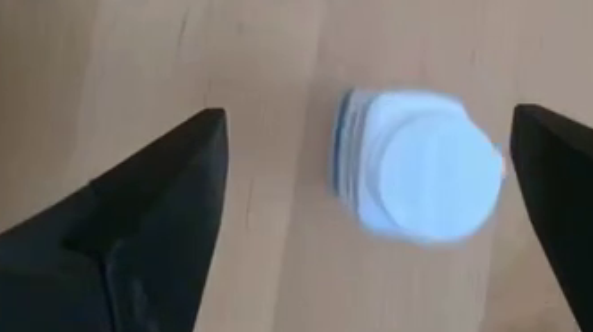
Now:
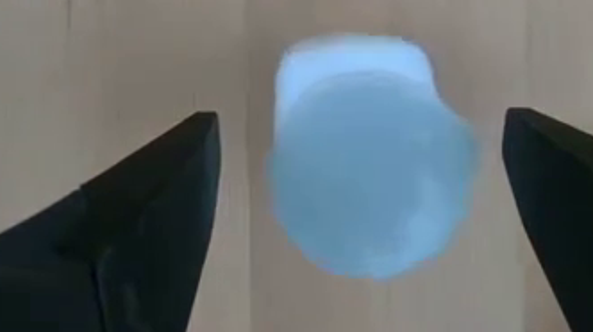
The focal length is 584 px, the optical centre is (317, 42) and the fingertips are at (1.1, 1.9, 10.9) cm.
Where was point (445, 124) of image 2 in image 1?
[475, 151]
